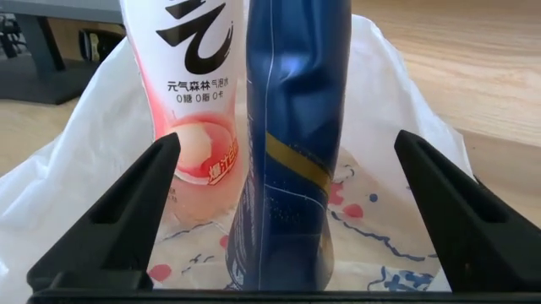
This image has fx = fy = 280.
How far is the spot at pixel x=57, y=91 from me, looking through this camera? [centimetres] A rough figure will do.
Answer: Approx. 43 cm.
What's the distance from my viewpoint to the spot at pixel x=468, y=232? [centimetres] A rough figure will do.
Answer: Approx. 8 cm.
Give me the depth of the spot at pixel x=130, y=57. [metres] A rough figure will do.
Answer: Approx. 0.18 m.
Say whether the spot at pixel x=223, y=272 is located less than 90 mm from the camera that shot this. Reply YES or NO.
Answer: NO.
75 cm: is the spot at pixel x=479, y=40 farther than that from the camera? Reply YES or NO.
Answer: NO.
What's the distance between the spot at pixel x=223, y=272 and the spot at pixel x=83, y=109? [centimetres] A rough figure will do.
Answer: Approx. 13 cm.
